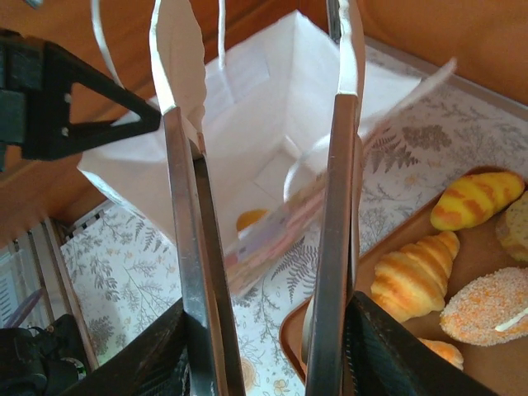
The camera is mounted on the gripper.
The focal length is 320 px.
Would a small rightward step of the gripper, as seen by the wrist camera, shrink its side-to-side gap to the striped croissant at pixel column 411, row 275?

yes

A person faces the camera. To push the striped croissant toward the round bun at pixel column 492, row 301, which way should they slide it, their left or right?

left

